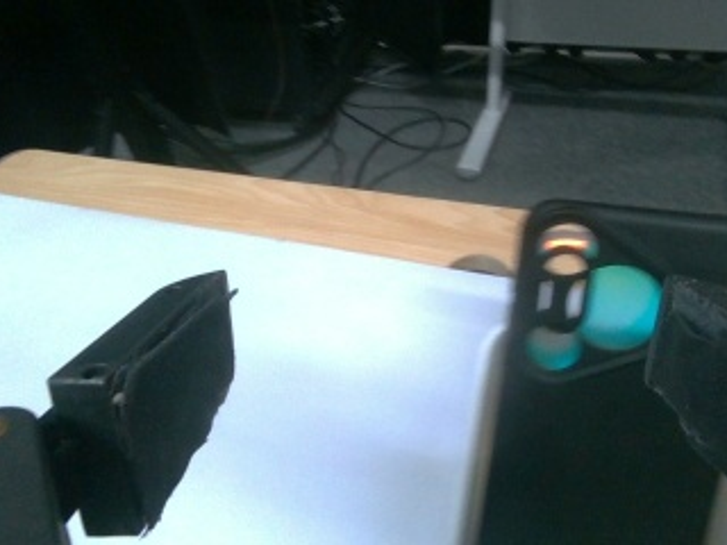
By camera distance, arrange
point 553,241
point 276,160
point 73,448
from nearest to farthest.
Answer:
point 73,448 < point 553,241 < point 276,160

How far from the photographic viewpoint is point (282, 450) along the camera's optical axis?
26.7cm

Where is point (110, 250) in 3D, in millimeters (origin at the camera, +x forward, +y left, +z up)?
(404, 202, 17)

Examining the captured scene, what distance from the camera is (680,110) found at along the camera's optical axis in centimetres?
154.8

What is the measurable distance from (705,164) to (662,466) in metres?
1.523

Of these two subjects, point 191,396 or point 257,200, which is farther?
point 257,200

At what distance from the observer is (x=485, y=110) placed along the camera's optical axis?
5.538 feet

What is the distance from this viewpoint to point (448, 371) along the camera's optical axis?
0.942 ft

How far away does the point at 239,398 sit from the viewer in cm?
29.3

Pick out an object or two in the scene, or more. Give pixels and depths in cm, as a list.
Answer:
- black phone case (612, 398): 16.6 cm

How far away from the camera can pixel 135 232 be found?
0.417 m

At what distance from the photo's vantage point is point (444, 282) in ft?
1.100

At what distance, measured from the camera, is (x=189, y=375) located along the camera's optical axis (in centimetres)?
8.1

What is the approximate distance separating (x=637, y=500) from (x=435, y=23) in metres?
1.571

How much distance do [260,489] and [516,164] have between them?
138.3 centimetres

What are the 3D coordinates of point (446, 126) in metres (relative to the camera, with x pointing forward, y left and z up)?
(1.647, -0.280, 0.494)

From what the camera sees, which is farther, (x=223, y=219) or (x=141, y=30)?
(x=141, y=30)
